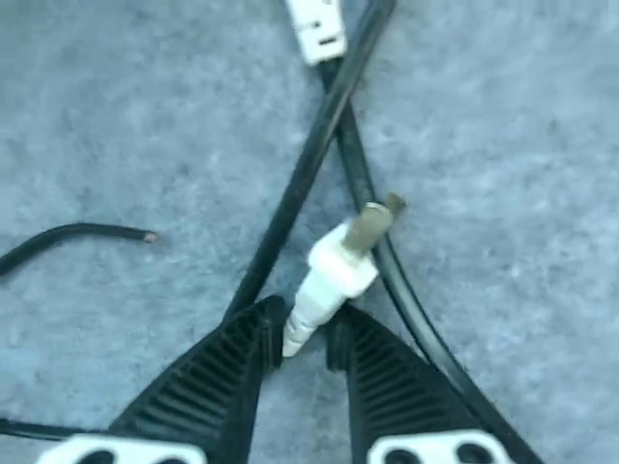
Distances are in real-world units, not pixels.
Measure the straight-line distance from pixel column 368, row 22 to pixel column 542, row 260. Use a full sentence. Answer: The 3D distance between pixel column 368, row 22 and pixel column 542, row 260 comes to 2.6 inches.
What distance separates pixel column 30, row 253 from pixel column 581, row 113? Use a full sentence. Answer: A string stretched from pixel column 30, row 253 to pixel column 581, row 113 would measure 5.7 inches.
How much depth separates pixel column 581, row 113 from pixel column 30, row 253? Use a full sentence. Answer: The offset in depth of pixel column 30, row 253 relative to pixel column 581, row 113 is 1.3 inches.
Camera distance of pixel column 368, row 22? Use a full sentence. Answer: The photo places pixel column 368, row 22 at a depth of 3.6 inches.
